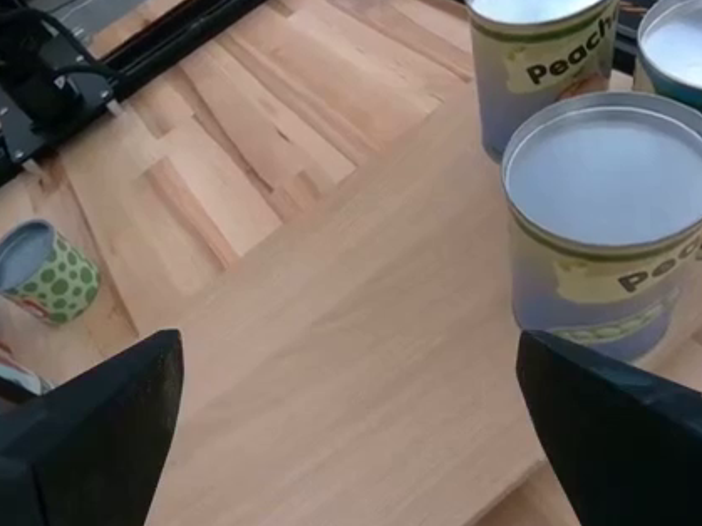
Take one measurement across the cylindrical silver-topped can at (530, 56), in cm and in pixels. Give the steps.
True size ~ 6.3 cm
Opposite edges: (474, 56), (612, 56)
Size in pixels = 612 - 474 = 138 px
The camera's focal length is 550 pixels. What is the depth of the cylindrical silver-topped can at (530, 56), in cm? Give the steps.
Depth = focal length * true size / size in pixels = 550 * 6.3 / 138 = 25.1 cm
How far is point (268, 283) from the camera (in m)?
0.327
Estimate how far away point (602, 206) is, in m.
0.177
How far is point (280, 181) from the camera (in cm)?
43.9
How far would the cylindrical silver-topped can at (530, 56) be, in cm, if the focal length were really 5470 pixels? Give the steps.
Depth = focal length * true size / size in pixels = 5470 * 6.3 / 138 = 249.7 cm
